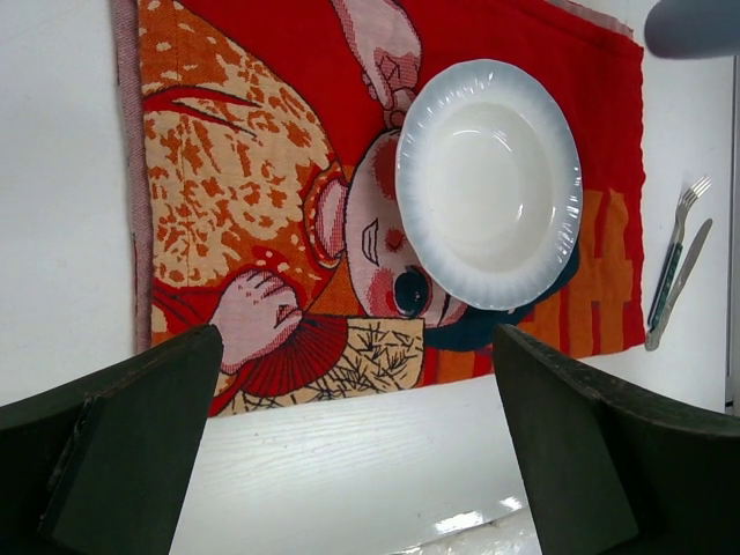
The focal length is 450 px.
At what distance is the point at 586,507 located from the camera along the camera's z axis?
8.6cm

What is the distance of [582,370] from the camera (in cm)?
10.0

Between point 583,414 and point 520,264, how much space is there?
0.337 metres

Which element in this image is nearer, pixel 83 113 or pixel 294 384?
pixel 83 113

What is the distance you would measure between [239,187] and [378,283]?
0.424 ft

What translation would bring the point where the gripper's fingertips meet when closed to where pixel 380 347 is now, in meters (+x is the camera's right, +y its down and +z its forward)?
(0.012, 0.035, 0.216)

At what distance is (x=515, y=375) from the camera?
0.423 feet

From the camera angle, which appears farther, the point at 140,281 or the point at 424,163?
the point at 424,163

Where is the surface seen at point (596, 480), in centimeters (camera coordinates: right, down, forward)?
(4.1, 3.6, 8.2)

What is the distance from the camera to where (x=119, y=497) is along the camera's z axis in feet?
0.298

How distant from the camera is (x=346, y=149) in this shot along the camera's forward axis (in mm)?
350

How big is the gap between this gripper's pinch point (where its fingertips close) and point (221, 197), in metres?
0.196

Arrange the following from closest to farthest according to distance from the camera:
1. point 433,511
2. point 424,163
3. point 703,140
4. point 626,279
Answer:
point 424,163 → point 433,511 → point 626,279 → point 703,140

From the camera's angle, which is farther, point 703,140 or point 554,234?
point 703,140

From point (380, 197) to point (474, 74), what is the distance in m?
0.125

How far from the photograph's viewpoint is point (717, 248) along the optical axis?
2.097ft

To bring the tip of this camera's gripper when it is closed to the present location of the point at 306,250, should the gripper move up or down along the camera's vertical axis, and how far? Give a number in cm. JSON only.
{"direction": "up", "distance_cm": 4.1}

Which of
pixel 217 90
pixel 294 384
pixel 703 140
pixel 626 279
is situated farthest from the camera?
pixel 703 140

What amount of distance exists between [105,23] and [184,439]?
0.280 metres

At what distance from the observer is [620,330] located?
521 millimetres

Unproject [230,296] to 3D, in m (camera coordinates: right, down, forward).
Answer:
(-0.097, 0.009, 0.309)

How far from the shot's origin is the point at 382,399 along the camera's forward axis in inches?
14.89

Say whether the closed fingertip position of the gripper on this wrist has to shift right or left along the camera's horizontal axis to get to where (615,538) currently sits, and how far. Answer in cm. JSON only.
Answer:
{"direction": "right", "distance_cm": 4.8}

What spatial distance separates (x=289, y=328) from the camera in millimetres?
331

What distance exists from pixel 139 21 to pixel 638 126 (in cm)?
52.4

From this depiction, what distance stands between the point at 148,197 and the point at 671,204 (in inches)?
23.89

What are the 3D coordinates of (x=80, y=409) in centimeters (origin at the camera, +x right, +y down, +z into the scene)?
(-5.2, 2.2, 8.0)
